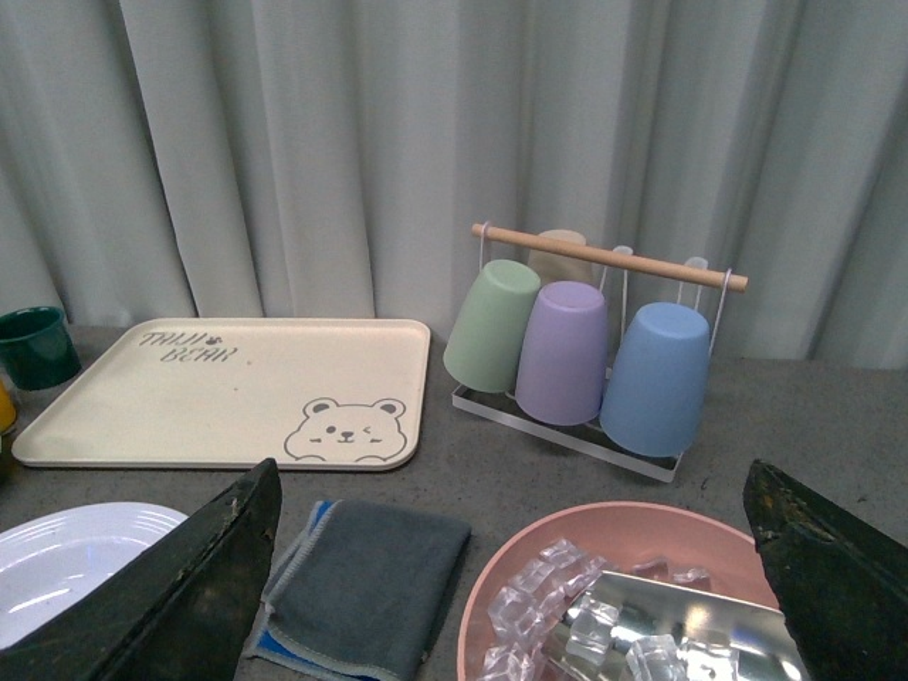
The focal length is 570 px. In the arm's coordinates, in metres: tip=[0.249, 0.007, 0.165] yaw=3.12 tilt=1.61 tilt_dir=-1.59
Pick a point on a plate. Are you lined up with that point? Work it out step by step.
Plate: at (58, 556)
Where the gripper would land if it went straight down: below the image
Error right in the image ~ -0.297 m
Error up in the image ~ 0.202 m
Image right, in the arm's axes = (cos(yaw), sin(yaw)) = (cos(3.12), sin(3.12)) = (-1.000, 0.022)
Image up, in the arm's axes = (-sin(yaw), cos(yaw)) = (-0.022, -1.000)
Move = error right * image right + error up * image up = -0.297 * (-1.000, 0.022) + 0.202 * (-0.022, -1.000) = (0.293, -0.209) m
Target = tip + move = (0.249, 0.007) + (0.293, -0.209) = (0.542, -0.202) m
Length of the move = sqrt(0.293**2 + (-0.209)**2) = 0.360 m
Lined up (within 0.02 m)? 0.360 >= 0.02, so no
